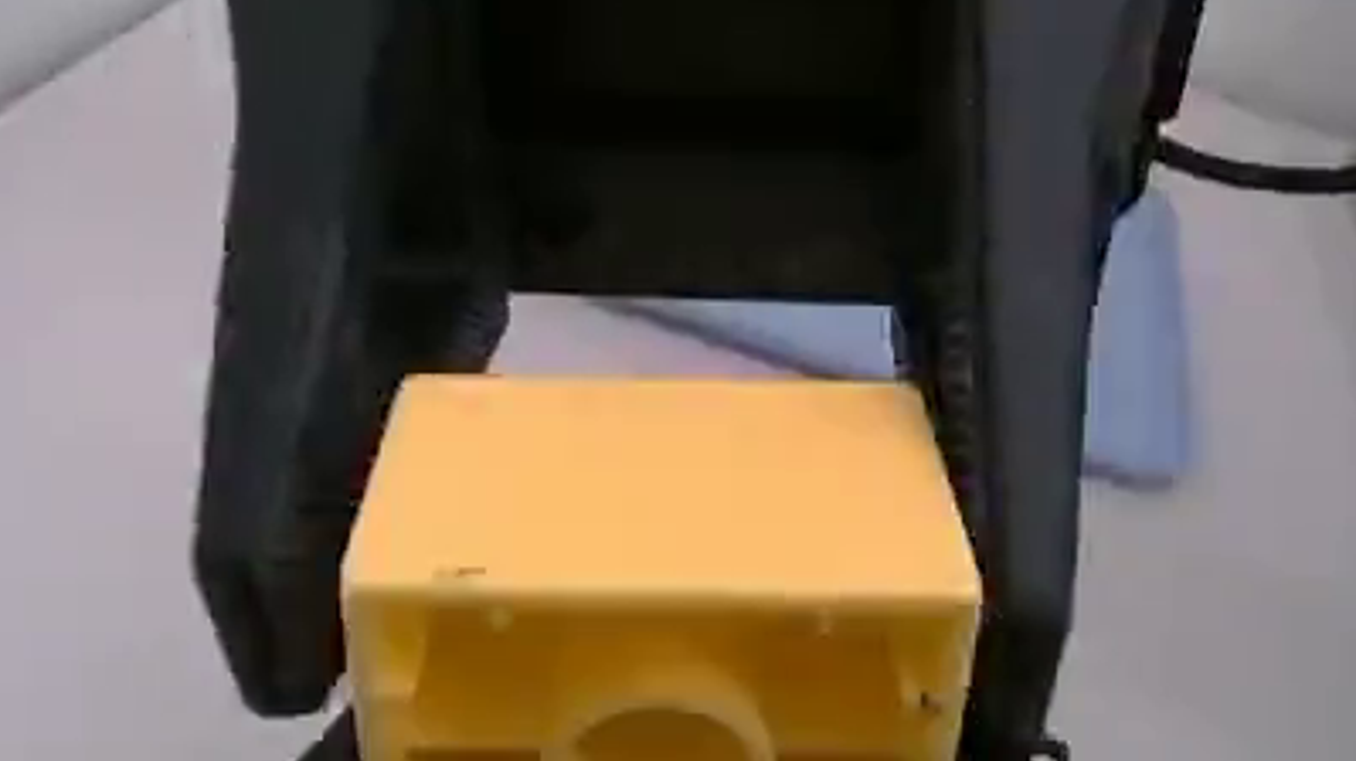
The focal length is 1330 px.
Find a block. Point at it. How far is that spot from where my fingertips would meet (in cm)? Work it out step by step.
Where the fingertips would meet: pixel (657, 745), depth ≈ 9.5 cm
Block: pixel (664, 501), depth ≈ 7.3 cm
Ahead = object depth − fingertip depth = 7.3 − 9.5 = -2.2 cm
Right of the fingertips ≈ 0.0 cm
Down from the fingertips ≈ -2.1 cm
Distance = √(ahead² + right² + down²) = √((-2.2)² + 0.0² + (-2.1)²) = 3.0 cm
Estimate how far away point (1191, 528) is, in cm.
53.8
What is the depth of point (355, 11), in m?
0.09
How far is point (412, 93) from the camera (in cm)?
10.7
